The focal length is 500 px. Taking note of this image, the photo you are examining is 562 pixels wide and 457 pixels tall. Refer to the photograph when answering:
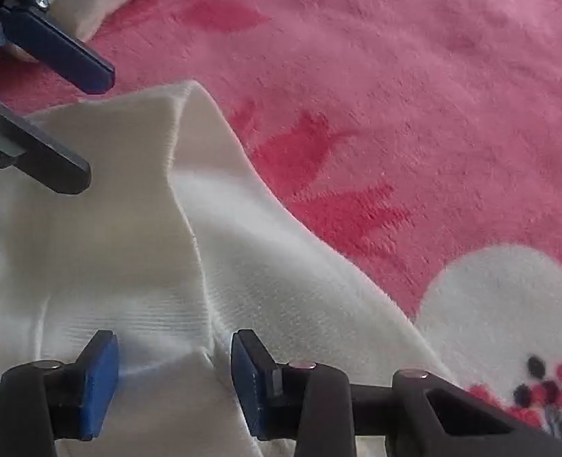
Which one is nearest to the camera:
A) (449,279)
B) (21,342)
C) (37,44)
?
(21,342)

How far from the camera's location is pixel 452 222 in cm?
23.6

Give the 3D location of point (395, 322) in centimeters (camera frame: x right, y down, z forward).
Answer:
(4.2, 3.3, 17.6)

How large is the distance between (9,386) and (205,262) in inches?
3.77

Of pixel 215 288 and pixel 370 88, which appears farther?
pixel 370 88

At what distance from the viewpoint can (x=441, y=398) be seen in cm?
8.5

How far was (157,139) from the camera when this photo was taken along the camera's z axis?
7.18 inches

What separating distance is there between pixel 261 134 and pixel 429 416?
197 mm

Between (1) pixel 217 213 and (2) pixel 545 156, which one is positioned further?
(2) pixel 545 156

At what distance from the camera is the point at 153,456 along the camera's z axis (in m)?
0.135

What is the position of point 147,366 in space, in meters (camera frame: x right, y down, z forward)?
(-0.039, 0.042, 0.145)

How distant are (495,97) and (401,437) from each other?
0.869 ft

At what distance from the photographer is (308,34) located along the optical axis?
0.306m

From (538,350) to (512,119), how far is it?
143 millimetres

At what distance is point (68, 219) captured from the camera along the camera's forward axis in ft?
0.549

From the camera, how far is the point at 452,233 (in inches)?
9.15

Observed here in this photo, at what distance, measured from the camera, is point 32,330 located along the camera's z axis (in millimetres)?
146

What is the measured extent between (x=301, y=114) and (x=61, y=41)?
0.129 meters

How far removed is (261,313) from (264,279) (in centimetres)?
1.3

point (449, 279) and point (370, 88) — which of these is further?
point (370, 88)

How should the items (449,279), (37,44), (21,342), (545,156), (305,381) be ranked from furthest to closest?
(545,156) > (449,279) > (37,44) > (21,342) > (305,381)

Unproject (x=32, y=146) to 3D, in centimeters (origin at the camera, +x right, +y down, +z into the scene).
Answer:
(-8.3, -2.8, 15.6)

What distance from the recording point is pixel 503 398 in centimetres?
19.0
